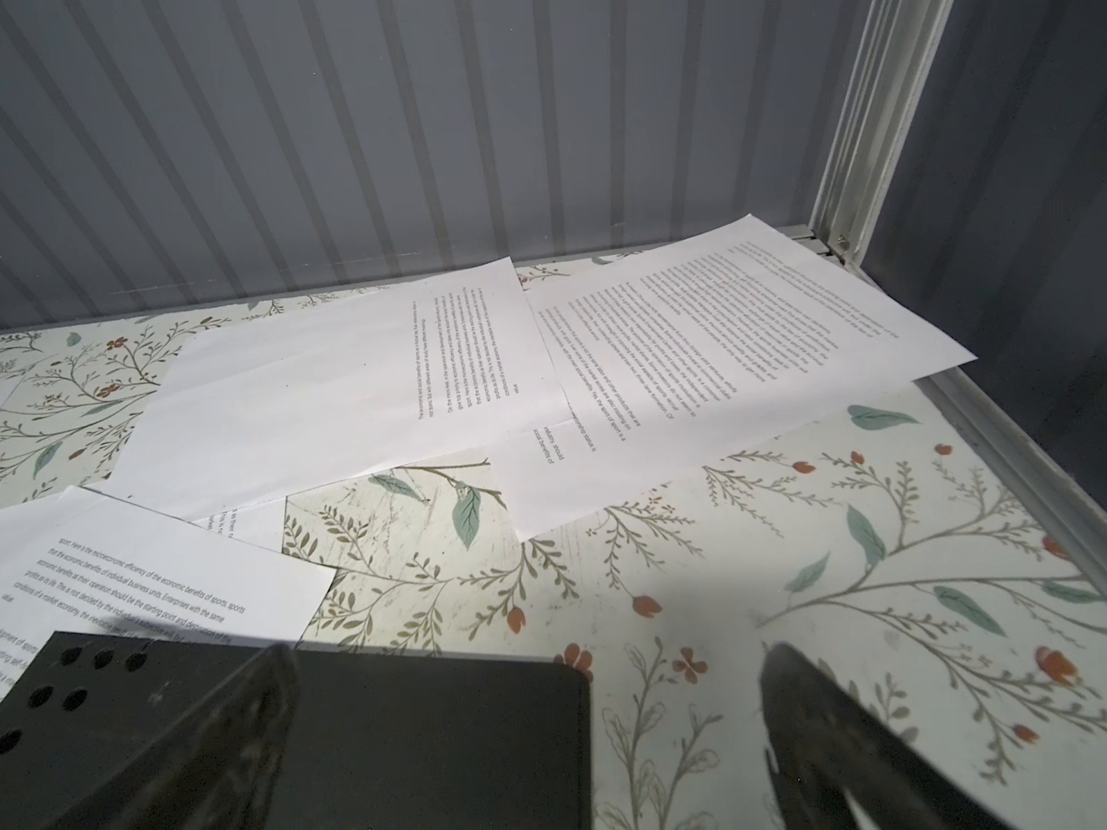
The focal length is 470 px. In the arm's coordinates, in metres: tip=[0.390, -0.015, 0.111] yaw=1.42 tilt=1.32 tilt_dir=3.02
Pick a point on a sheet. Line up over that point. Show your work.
Sheet: pixel (294, 402)
Spot straight below the gripper: (557, 792)
Gap right in the image ≈ -0.177 m
Gap up in the image ≈ 0.214 m
Image right, in the arm's axes = (cos(yaw), sin(yaw)) = (cos(1.42), sin(1.42)) = (0.150, 0.989)
Image up, in the arm's axes = (-sin(yaw), cos(yaw)) = (-0.989, 0.150)
Move = gap right × image right + gap up × image up = -0.177 × (0.150, 0.989) + 0.214 × (-0.989, 0.150) = (-0.238, -0.143) m
Target = tip + move = (0.390, -0.015) + (-0.238, -0.143) = (0.152, -0.158) m
Distance to move = √((-0.238)² + (-0.143)²) = 0.278 m
Lined up before the move (within 0.02 m)? 0.278 ≥ 0.02, so no
